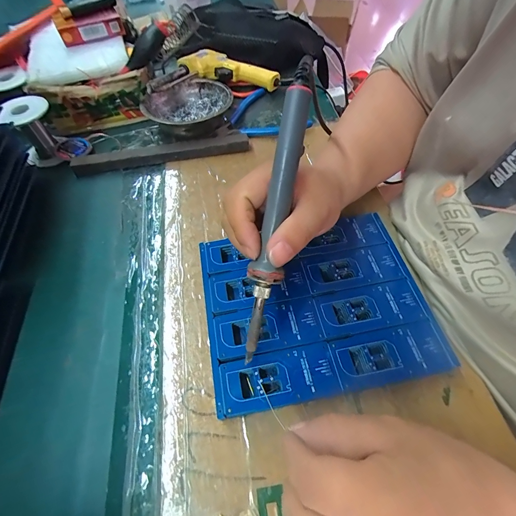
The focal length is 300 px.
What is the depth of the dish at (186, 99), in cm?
43.9
